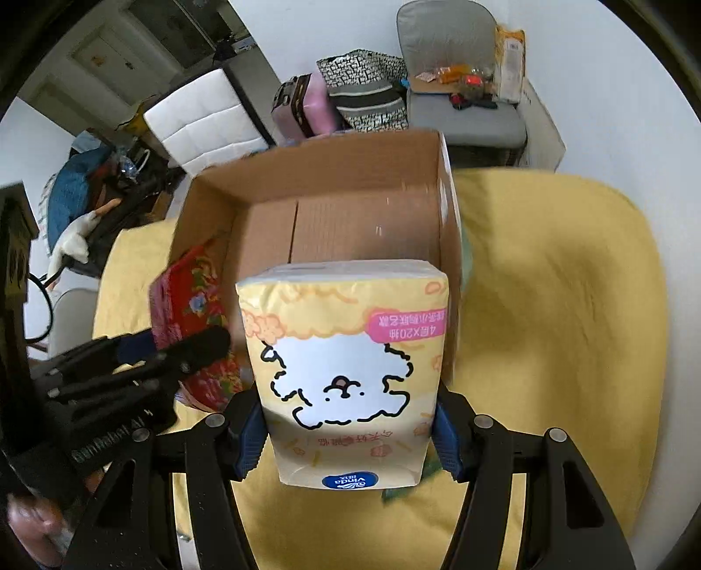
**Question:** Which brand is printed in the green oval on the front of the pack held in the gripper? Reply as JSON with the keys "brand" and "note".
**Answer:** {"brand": "Vinda", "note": "The oval is blue, not green."}

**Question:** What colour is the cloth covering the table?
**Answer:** Mustard yellow

**Question:** Guess how far point (272, 190) is from the lens. Reply in plain English.
**Answer:** From the viewpoint of this photo, point (272, 190) is 36.6 cm away.

**Question:** Which is closer to where the photo was taken from, the yellow Vinda tissue pack at (345, 372) or point (417, 524)? Reply in plain English.
**Answer:** The nearer to the camera, of the yellow Vinda tissue pack at (345, 372) and point (417, 524), is the yellow Vinda tissue pack at (345, 372).

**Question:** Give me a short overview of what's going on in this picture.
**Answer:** A black gripper is holding a pack with a fluffy white cartoon animal on it, upside down, in front of an open cardboard box on a cloth-covered table. A red floral packet is at the left side of the box. Chairs, bags and household clutter fill the room behind.

